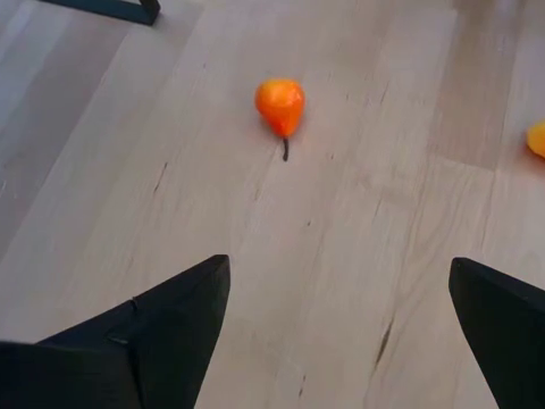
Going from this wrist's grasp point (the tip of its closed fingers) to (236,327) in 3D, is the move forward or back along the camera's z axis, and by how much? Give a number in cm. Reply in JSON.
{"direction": "forward", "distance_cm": 10.6}

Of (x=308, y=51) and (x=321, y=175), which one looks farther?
(x=308, y=51)

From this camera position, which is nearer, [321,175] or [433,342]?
[433,342]

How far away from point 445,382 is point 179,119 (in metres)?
0.233

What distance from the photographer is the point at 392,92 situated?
25.0cm

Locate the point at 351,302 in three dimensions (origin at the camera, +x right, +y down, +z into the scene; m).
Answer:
(0.046, 0.057, 0.211)

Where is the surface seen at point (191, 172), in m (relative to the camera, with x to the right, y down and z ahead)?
(-0.053, -0.021, 0.247)

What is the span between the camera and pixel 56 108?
0.273 m

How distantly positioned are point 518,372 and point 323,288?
145mm

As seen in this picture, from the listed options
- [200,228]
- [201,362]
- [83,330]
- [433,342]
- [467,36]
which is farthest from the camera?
[467,36]

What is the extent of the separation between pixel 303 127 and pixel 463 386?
183 millimetres

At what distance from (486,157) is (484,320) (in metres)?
0.180

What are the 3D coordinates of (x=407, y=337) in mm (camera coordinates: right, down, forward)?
(77, 76, 201)

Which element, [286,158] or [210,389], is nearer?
[210,389]

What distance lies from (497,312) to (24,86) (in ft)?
1.072

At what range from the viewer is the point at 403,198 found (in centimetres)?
22.6

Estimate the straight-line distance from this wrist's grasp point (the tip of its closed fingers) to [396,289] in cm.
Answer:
11.9

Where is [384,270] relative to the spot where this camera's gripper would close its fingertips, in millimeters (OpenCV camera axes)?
(47, 19, 106)

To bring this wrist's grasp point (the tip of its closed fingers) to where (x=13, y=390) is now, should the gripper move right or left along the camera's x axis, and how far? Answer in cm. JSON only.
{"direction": "left", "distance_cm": 4.6}

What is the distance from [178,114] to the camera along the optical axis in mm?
262

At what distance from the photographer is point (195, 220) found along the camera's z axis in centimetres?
23.7

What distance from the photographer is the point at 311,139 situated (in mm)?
246

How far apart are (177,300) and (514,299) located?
7.1 cm

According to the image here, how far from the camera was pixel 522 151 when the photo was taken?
227mm

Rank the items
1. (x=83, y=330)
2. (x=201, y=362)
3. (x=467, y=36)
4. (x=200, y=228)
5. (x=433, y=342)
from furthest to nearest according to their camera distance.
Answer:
(x=467, y=36)
(x=200, y=228)
(x=433, y=342)
(x=201, y=362)
(x=83, y=330)

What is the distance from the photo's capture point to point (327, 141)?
244mm

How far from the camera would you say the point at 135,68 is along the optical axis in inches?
10.92
